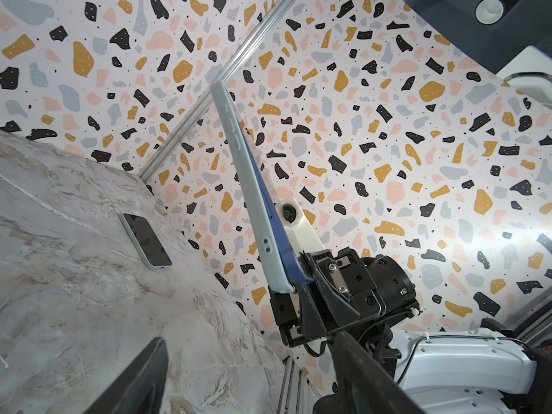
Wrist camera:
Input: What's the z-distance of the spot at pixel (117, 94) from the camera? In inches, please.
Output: Roughly 21.5 inches.
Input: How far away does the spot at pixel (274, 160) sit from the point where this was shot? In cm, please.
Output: The camera is 76.0 centimetres from the spot at pixel (274, 160).
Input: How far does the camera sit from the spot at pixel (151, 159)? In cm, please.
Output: I'd say 76.9 centimetres.
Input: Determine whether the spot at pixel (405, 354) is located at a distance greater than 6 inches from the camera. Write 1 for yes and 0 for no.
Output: 1
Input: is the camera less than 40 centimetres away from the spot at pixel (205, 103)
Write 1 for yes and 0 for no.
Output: 0
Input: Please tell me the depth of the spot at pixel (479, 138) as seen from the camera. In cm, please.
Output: Roughly 71.1 centimetres.
